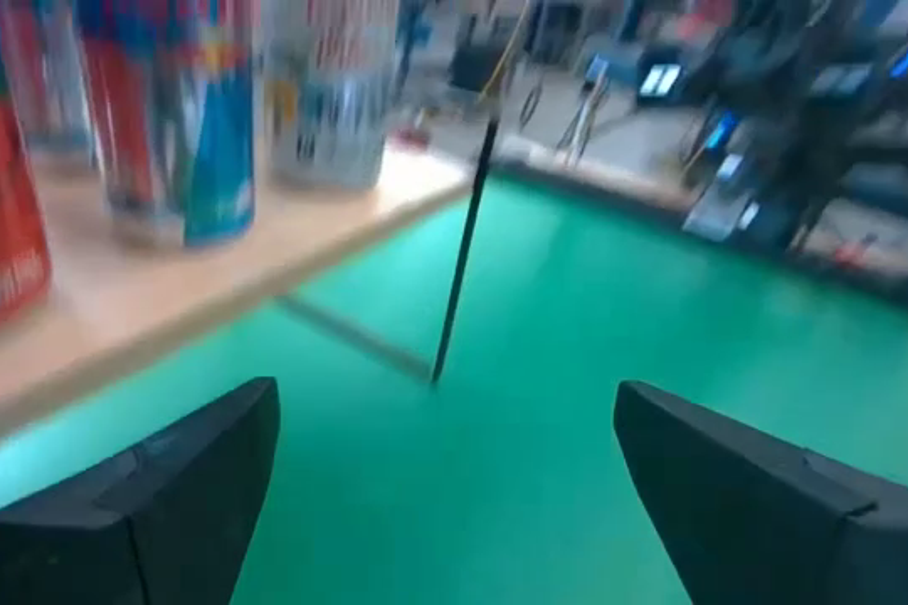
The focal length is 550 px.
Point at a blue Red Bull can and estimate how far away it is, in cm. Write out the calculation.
Location: (165, 47)
Endpoints: (94, 124), (250, 120)
Size in the image = √((250 - 94)² + (124 - 120)²) = 156 px
Physical size ≈ 4.9 cm
Depth = focal length × physical size / size in the image = 550 × 4.9 / 156 = 17.3 cm
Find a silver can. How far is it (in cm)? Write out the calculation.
Location: (330, 57)
Endpoints: (267, 86), (390, 95)
Size in the image = √((390 - 267)² + (95 - 86)²) = 123 px
Physical size ≈ 5.3 cm
Depth = focal length × physical size / size in the image = 550 × 5.3 / 123 = 23.7 cm
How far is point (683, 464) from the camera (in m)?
0.085
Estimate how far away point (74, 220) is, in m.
0.202
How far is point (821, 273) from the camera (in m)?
0.584
